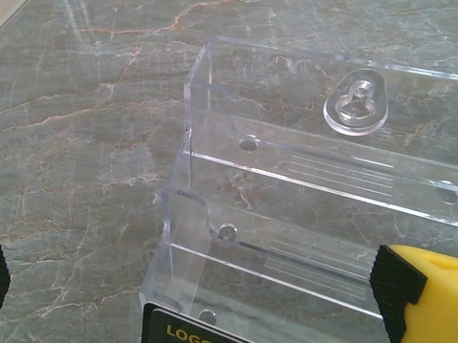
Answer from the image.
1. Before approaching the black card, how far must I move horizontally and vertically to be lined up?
left by 0.6 centimeters / down by 3.6 centimeters
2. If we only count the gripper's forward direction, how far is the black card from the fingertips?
about 0.6 centimeters
